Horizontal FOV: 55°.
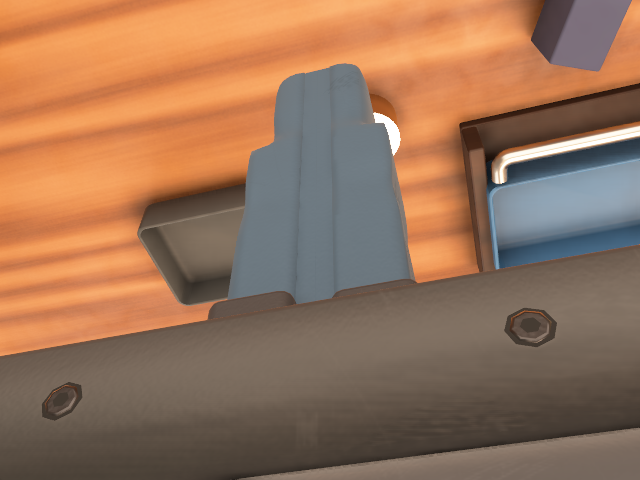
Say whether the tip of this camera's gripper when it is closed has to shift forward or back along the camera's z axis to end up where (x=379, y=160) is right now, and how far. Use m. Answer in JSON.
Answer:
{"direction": "back", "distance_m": 0.041}

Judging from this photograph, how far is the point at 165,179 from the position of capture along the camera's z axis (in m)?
0.516

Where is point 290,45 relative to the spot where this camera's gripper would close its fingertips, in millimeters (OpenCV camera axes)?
(-23, -106, 289)

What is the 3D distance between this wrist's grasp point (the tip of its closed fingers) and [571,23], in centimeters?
29.4

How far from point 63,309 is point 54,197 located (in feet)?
0.482

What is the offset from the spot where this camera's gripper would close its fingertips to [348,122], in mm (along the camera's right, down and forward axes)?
(4, 10, -29)

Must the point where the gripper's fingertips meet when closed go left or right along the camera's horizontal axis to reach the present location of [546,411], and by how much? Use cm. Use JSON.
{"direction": "right", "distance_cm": 1.8}

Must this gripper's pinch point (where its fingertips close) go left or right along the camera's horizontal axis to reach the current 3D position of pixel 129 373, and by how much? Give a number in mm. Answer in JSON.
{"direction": "left", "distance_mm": 23}

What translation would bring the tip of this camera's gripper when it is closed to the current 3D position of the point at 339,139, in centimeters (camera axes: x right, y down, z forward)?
(0.2, 1.4, -3.3)

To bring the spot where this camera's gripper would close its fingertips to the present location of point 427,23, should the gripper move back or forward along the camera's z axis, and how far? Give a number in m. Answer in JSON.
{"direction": "forward", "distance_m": 0.278}

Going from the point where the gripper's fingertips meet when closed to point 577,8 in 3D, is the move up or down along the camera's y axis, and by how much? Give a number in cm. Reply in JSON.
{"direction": "up", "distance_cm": 10.8}

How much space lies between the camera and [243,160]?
1.651ft

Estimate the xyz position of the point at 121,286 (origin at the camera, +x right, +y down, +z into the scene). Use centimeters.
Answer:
(-19.5, 4.6, 60.2)

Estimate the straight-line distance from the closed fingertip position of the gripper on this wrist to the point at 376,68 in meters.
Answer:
0.317

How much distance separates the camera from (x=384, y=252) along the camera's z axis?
3.56 inches

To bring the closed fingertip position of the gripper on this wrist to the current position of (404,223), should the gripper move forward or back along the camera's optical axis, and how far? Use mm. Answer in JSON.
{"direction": "back", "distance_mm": 32}

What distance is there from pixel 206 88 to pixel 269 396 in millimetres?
427

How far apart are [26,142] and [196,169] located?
0.445 feet

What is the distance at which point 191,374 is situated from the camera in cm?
6.6

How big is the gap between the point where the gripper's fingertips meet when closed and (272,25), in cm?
30.5
